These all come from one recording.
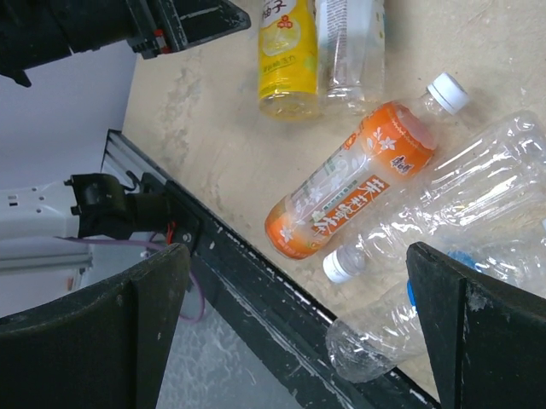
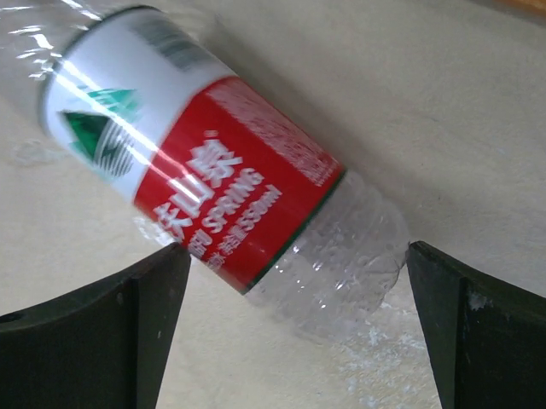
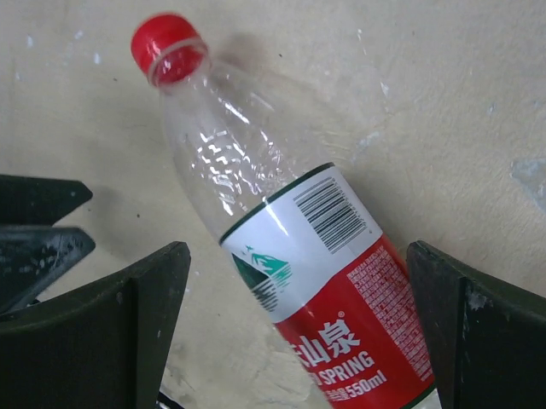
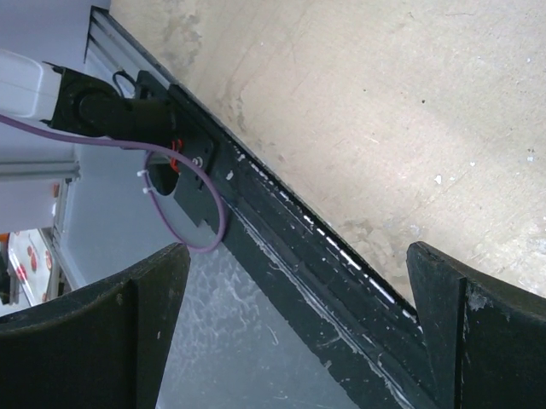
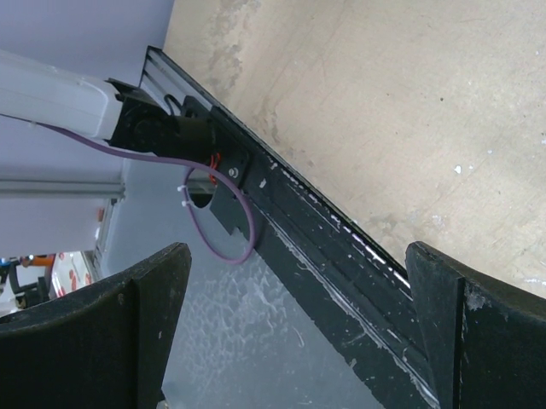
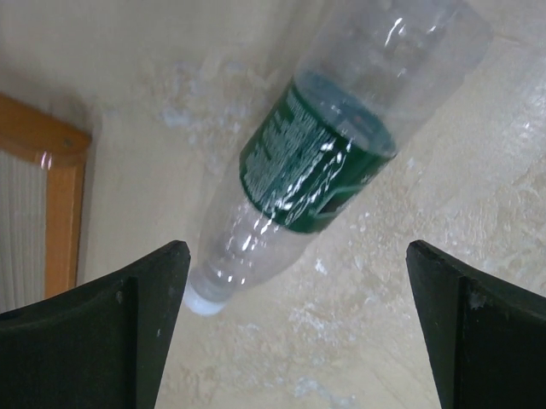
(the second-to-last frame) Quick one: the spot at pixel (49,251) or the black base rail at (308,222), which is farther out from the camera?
spot at pixel (49,251)
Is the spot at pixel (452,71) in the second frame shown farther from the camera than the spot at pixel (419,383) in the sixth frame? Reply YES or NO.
NO.
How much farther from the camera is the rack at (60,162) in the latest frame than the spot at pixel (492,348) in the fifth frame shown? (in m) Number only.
0.156
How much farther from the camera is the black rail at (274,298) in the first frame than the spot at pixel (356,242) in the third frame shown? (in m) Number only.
0.317
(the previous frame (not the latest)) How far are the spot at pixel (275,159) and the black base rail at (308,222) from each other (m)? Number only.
0.099
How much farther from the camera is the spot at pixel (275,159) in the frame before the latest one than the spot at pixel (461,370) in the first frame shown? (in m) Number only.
0.363
